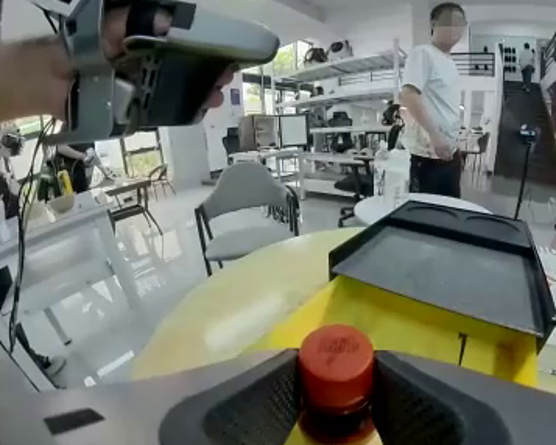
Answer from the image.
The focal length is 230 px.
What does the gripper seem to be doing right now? It seems to be gripping a small item with a round red top.
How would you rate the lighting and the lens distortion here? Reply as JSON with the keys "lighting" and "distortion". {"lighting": "bright", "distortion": "noticeable wide-angle curvature"}
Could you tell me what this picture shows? A wide-angle view from a gripper shows a bright indoor workspace with tables, chairs, shelves, a yellow container with a black top part, and a person standing in the background.
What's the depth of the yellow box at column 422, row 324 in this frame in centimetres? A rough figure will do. about 19 cm
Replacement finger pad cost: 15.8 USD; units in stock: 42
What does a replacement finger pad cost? A replacement finger pad costs 15.8 USD.
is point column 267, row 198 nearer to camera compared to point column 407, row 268 no
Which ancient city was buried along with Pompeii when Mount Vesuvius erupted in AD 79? Herculaneum was also buried by the eruption of Mount Vesuvius in AD 79.
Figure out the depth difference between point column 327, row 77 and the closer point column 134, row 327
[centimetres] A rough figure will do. about 182 cm
